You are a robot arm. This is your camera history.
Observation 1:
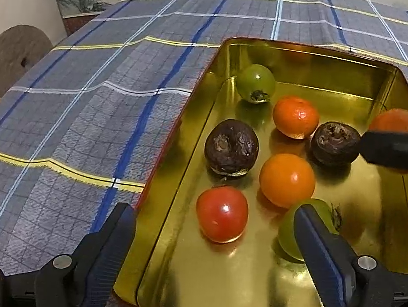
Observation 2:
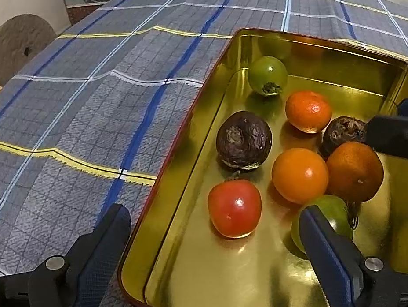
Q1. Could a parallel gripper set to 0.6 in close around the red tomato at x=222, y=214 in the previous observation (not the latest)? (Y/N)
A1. N

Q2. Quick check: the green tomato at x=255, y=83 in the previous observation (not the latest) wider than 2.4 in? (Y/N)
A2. N

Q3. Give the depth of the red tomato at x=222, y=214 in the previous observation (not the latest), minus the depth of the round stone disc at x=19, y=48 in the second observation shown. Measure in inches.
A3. -39 in

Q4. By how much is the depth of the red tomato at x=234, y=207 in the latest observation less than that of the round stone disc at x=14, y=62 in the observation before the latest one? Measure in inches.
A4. 40 in

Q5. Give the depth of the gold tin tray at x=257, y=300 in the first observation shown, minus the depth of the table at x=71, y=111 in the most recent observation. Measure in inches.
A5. -4 in

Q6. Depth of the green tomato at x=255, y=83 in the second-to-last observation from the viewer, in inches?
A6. 9 in

